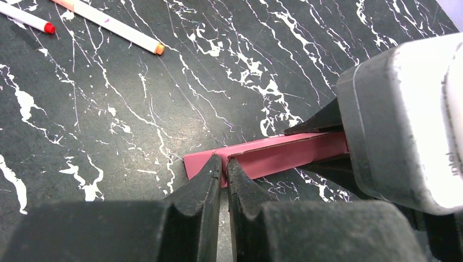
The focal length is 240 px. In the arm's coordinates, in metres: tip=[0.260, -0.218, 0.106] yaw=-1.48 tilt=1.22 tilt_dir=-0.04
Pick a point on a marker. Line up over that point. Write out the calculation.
Marker: at (100, 16)
Spot straight below the gripper: (223, 161)
Offset right in the picture ≈ -0.105 m
Offset up in the picture ≈ 0.154 m
Picture right, in the arm's axes = (cos(yaw), sin(yaw)) = (cos(-1.48), sin(-1.48)) = (0.091, -0.996)
Picture up, in the arm's axes = (-sin(yaw), cos(yaw)) = (0.996, 0.091)
Move = offset right * picture right + offset up * picture up = -0.105 * (0.091, -0.996) + 0.154 * (0.996, 0.091) = (0.144, 0.119) m
Target = tip + move = (0.260, -0.218) + (0.144, 0.119) = (0.404, -0.099) m
Length of the move = sqrt(0.144^2 + 0.119^2) = 0.187 m
Lined up already (within 0.02 m)? 0.187 >= 0.02, so no
